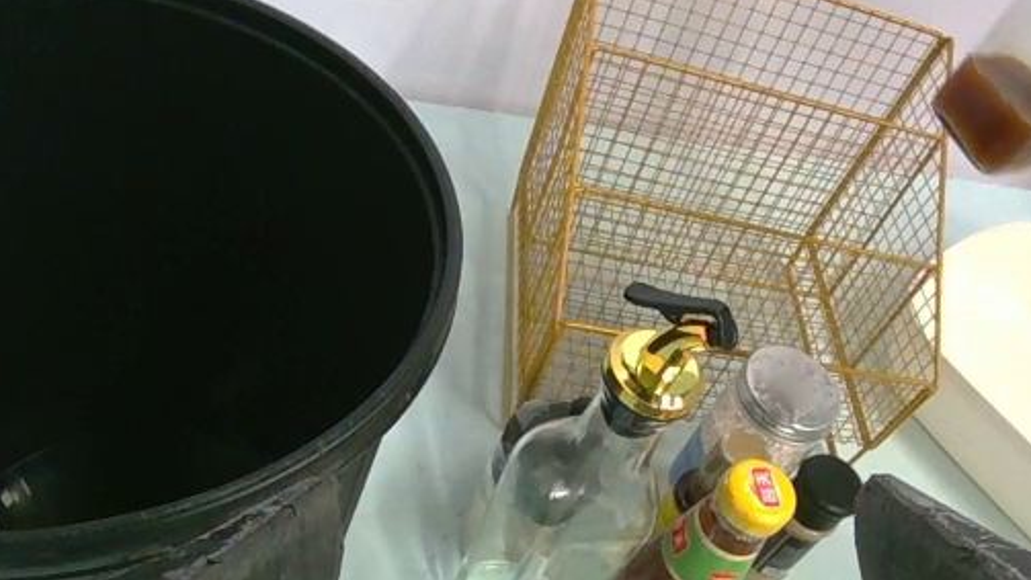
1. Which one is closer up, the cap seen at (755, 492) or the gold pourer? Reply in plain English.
Should be the gold pourer.
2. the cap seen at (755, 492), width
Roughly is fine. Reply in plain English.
My estimate is 3cm.
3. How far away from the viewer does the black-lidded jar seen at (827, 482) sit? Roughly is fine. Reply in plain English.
51cm, roughly.
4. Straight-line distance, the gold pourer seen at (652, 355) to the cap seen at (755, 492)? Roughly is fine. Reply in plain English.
Approximately 10cm.
